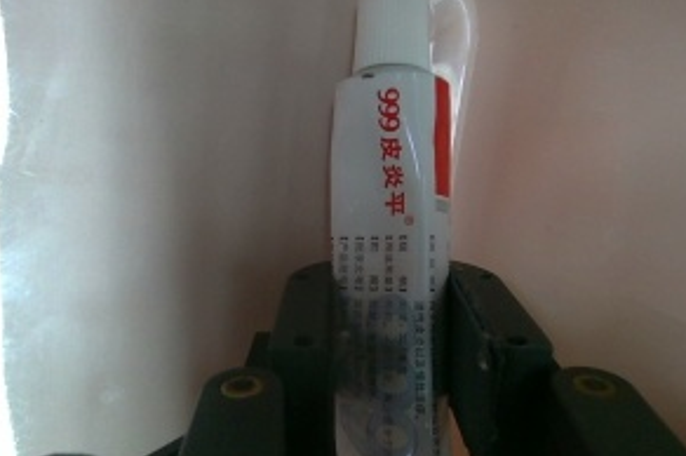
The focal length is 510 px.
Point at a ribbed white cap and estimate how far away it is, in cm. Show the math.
Location: (391, 24)
Edge pixels: (358, 31), (428, 31)
Apparent size = 428 - 358 = 70 px
Real size ≈ 1.3 cm
Depth = focal length * real size / apparent size = 510 * 1.3 / 70 = 9.5 cm
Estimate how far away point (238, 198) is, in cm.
10.7
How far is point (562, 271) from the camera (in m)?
0.153
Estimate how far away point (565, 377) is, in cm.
7.3
